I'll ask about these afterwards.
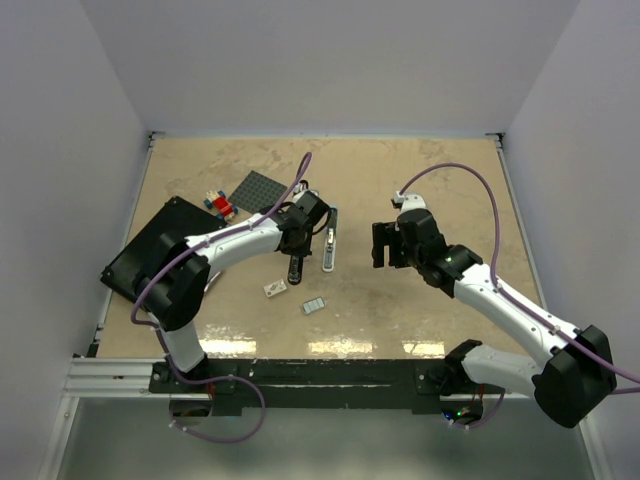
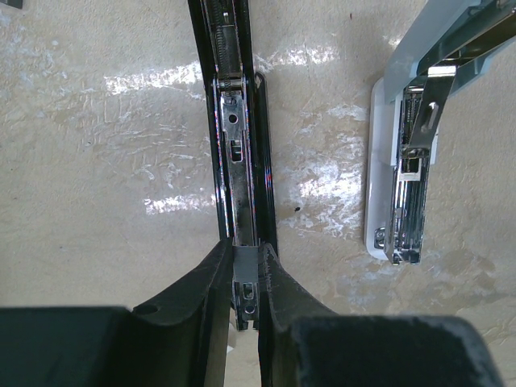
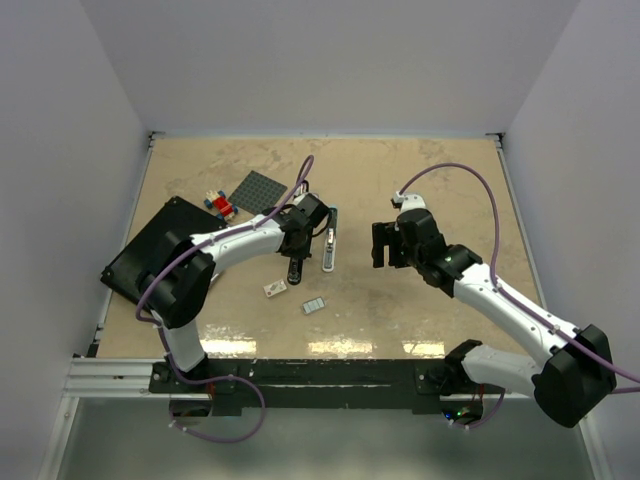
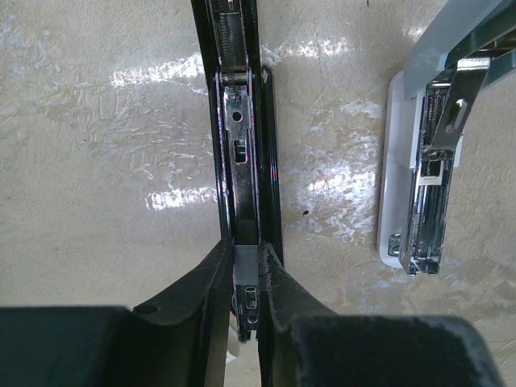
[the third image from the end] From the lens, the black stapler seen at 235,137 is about 0.150 meters away.
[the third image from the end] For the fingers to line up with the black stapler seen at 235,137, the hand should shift 0.005 meters left.
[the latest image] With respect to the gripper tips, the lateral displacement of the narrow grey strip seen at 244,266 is 0.001 meters left.
